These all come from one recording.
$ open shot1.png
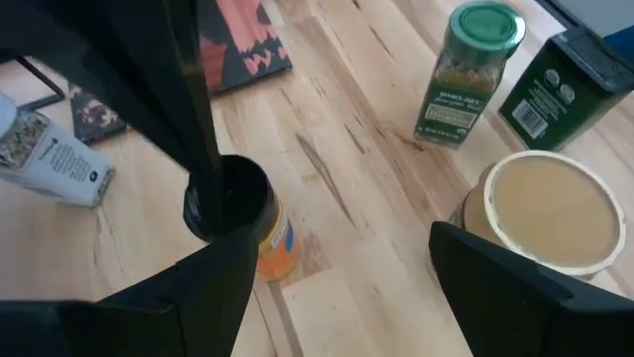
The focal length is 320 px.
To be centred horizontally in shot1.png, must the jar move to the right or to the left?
left
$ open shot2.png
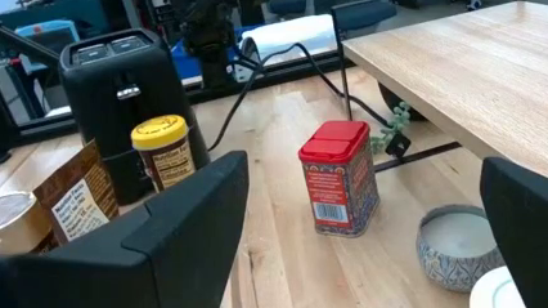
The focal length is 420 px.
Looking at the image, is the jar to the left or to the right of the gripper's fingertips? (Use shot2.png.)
left
